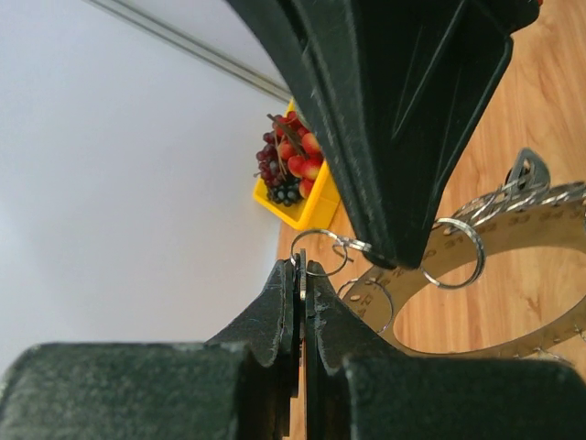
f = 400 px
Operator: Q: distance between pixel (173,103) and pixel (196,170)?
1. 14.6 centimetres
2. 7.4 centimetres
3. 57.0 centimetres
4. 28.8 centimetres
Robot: 1
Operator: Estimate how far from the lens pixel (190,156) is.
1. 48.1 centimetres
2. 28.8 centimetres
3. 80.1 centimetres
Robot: 3
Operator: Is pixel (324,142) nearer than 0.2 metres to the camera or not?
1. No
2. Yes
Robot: 2
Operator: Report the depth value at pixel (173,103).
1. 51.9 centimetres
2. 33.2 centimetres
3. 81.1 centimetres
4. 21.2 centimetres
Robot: 3
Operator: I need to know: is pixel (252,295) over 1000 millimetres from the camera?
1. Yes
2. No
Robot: 2
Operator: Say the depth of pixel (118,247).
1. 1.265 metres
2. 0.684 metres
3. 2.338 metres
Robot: 2
